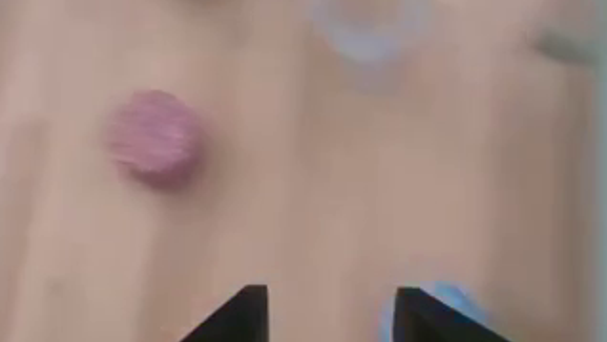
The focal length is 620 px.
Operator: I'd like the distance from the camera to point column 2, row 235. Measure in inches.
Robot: 17.6
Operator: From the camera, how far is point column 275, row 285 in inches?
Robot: 16.7
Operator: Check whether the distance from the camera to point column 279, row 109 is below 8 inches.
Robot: No.
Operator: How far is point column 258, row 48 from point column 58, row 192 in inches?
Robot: 7.4
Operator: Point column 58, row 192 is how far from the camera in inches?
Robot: 17.9
